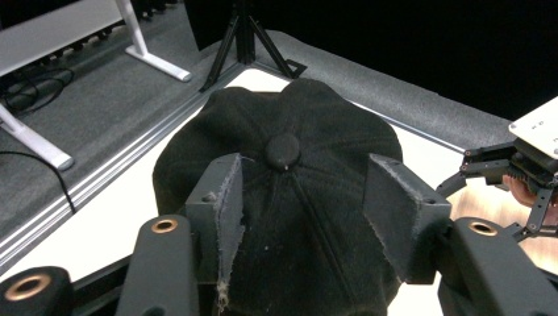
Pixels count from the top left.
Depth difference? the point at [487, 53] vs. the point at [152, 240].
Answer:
3.5 feet
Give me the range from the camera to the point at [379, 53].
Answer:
4.5 feet
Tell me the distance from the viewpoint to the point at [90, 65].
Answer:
5.5 feet
